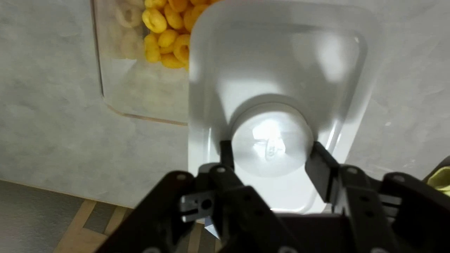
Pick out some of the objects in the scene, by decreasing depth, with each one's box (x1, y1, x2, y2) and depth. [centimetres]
yellow ring snack: [161, 53, 185, 69], 33.1 cm
yellow ring snack: [144, 33, 161, 63], 32.6 cm
yellow ring snack: [160, 44, 174, 54], 32.2 cm
yellow ring snack: [173, 34, 190, 65], 31.4 cm
yellow ring snack: [158, 30, 178, 47], 31.3 cm
yellow ring snack: [164, 4, 184, 29], 30.5 cm
yellow ring snack: [184, 7, 195, 33], 30.5 cm
yellow ring snack: [142, 8, 167, 33], 29.8 cm
white plastic tray: [188, 0, 381, 213], 15.3 cm

